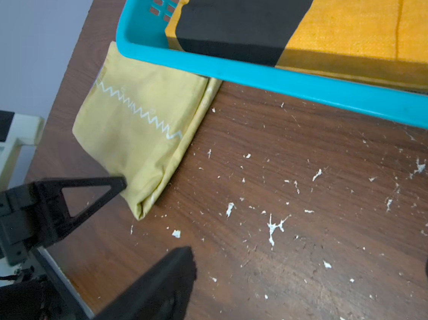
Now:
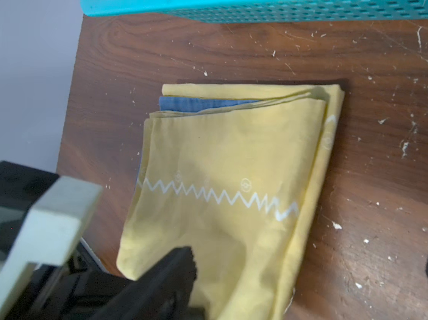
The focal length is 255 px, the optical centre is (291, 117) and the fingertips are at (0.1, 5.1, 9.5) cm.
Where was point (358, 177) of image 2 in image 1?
[349, 224]
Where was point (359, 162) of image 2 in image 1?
[351, 211]
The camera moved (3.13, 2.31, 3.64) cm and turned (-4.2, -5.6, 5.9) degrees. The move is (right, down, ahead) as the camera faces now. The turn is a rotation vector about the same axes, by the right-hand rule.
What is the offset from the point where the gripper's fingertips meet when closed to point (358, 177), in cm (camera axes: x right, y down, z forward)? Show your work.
Match in image 1: (349, 224)
Lens distortion: small
Corrected for the turn = (349, 224) rotated by (4.2, 5.6, -5.9) degrees = (384, 198)
Shift in x = 384 - 358 = 26 px
Pixels from centre = 384 - 291 = 93 px
Depth = (focal length * move right - pixels from centre * move ahead) / shift = (255 * 3.13 - 93 * 3.64) / 26 = (798.15 - 338.52) / 26 = 459.63 / 26 = 17.7 cm
Right of the camera ~ 4.6 cm
Down from the camera ~ 3.9 cm
From the fingertips = (right, down, depth) - fingertips = (4.6, 3.9, 17.7) - (0.1, 5.1, 9.5) = (4.5, -1.2, 8.2) cm
Is that point where the fingertips would close? no
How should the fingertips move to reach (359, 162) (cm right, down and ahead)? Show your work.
Match in image 1: (351, 211)
Lens distortion: small
Corrected for the turn = (351, 211) rotated by (4.2, 5.6, -5.9) degrees = (385, 185)
Shift in x = 385 - 359 = 26 px
Pixels from centre = 385 - 291 = 94 px
Depth = (focal length * move right - pixels from centre * move ahead) / shift = (255 * 3.13 - 94 * 3.64) / 26 = (798.15 - 342.16) / 26 = 455.99 / 26 = 17.5 cm
Right of the camera ~ 4.7 cm
Down from the camera ~ 2.9 cm
From the fingertips = (right, down, depth) - fingertips = (4.7, 2.9, 17.5) - (0.1, 5.1, 9.5) = (4.6, -2.2, 8.0) cm
Is that point where the fingertips would close? no
